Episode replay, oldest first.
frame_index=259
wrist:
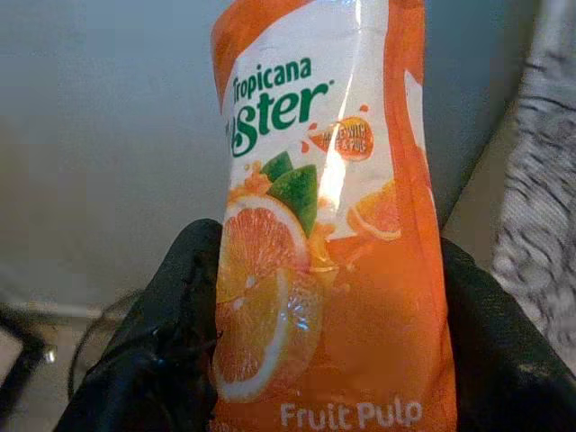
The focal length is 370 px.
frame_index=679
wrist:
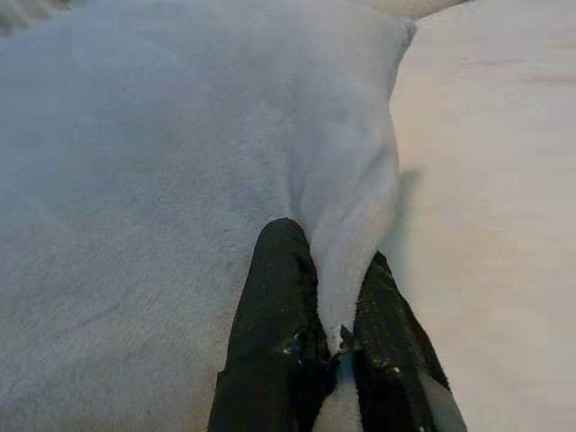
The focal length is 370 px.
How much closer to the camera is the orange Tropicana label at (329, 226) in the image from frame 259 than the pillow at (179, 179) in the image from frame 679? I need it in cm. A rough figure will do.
4

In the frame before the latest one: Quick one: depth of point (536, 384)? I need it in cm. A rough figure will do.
6

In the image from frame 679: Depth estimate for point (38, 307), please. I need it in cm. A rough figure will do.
8

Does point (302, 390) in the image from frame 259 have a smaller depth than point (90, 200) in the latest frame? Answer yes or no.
Yes

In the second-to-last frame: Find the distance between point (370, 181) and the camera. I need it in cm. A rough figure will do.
7

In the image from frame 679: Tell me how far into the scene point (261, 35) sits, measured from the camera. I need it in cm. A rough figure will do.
13

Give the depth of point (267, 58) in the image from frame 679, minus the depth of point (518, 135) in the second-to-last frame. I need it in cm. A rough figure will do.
-4

